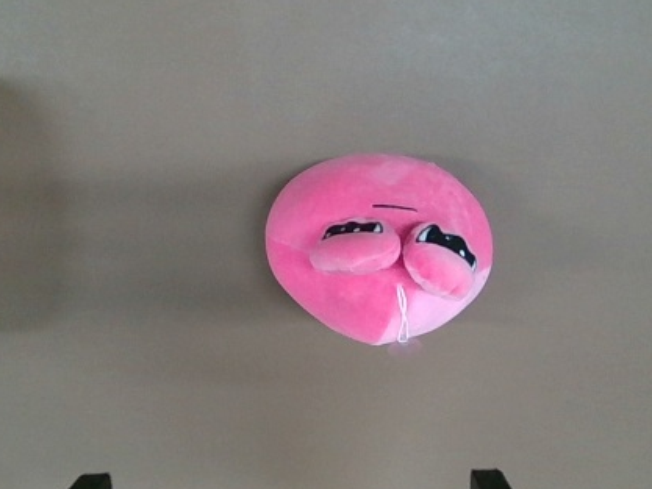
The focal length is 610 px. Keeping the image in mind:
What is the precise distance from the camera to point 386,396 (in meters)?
0.622

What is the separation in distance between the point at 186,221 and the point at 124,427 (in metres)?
0.244

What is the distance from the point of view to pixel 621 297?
0.580 m

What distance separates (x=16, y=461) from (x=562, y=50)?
70.6 centimetres

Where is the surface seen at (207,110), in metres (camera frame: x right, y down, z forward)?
(-0.110, -0.124, 0.563)

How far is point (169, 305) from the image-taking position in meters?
0.613

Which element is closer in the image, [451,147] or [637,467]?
[451,147]

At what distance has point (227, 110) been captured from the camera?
22.13 inches

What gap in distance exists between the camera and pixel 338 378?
0.621 metres

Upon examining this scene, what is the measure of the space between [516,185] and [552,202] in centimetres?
3.8

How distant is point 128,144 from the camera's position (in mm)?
576

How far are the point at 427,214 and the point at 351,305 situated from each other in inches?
3.58

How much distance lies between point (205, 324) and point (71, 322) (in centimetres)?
14.1

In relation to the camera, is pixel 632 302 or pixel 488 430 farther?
pixel 488 430

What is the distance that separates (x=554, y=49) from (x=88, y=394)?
1.883 feet

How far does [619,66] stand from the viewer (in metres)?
0.530

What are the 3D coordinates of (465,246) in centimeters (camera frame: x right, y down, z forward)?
(9.9, 0.1, 43.2)

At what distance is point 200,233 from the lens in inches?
23.33

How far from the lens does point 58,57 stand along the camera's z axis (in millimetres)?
560

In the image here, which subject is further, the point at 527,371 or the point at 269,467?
the point at 269,467

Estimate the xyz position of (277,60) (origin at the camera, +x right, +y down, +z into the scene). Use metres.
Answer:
(-0.043, -0.165, 0.548)
